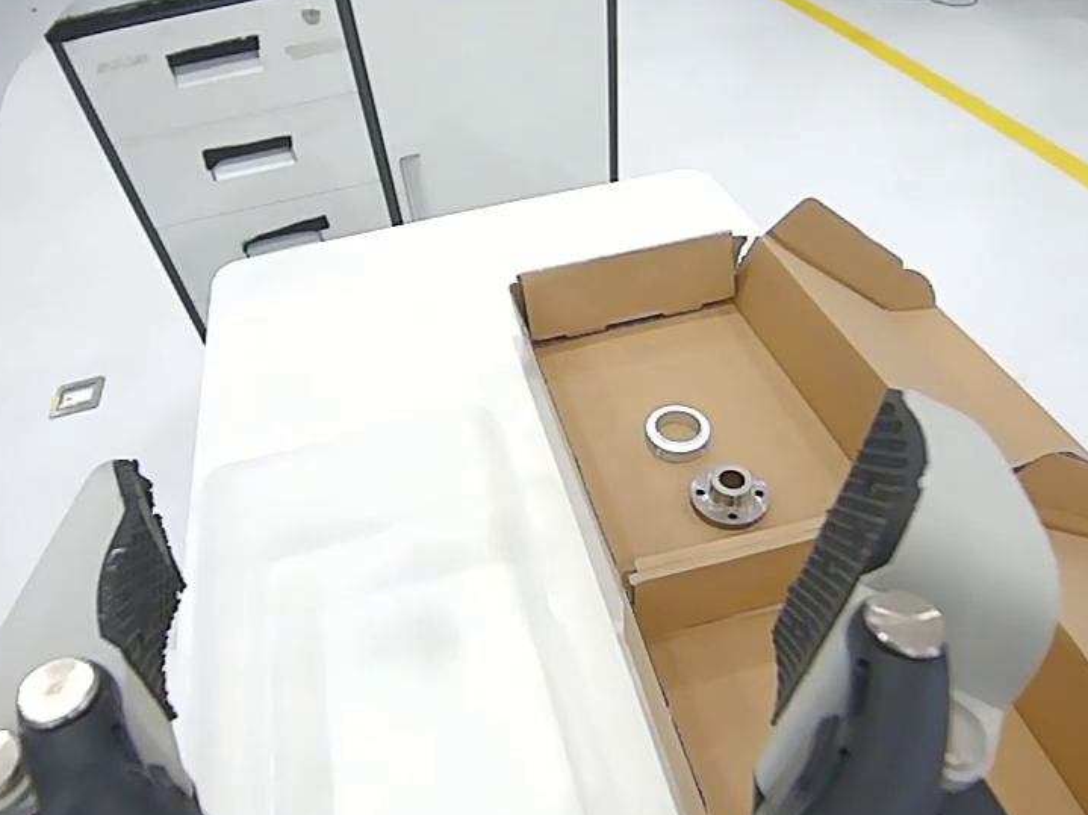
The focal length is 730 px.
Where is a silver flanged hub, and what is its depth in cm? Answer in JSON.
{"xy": [730, 498], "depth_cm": 51.9}
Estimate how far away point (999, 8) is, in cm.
286.4
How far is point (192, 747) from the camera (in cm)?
44.2
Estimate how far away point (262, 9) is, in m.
0.928
